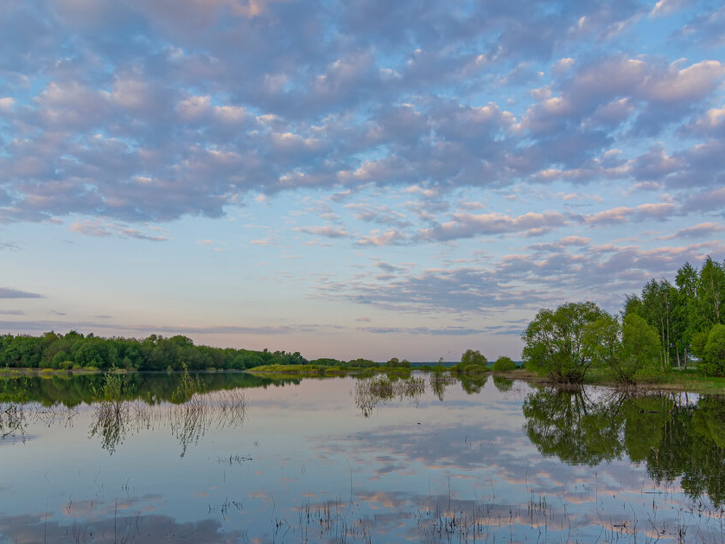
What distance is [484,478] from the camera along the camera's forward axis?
16751 millimetres

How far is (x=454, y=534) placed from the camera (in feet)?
36.7

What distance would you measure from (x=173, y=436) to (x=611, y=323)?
54.0 metres

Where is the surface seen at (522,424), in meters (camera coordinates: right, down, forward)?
(9.90, 9.54, 30.69)

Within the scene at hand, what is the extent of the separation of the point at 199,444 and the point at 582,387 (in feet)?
193

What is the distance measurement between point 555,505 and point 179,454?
14.5 metres

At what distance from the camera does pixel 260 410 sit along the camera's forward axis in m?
36.4

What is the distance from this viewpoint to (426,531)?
37.1 ft

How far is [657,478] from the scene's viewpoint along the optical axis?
56.6 ft

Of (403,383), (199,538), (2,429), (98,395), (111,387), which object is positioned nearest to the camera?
(199,538)

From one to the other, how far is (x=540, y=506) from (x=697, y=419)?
25050 millimetres

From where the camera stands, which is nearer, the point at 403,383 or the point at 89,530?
the point at 89,530

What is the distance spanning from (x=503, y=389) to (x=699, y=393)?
2064cm

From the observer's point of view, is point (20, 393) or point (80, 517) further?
point (20, 393)

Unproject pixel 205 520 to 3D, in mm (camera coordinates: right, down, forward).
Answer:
(-3895, 6157, 11965)

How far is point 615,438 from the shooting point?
25.7 metres

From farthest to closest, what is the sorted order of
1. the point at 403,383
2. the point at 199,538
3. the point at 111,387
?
the point at 403,383, the point at 111,387, the point at 199,538

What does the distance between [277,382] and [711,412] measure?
57.6m

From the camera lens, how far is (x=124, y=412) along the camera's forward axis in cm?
3213

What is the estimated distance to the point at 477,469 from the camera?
18.2 meters

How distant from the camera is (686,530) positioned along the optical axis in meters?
11.7

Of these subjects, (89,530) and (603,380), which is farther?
(603,380)

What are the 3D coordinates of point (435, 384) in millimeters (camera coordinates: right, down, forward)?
(10070, 15892, 69116)
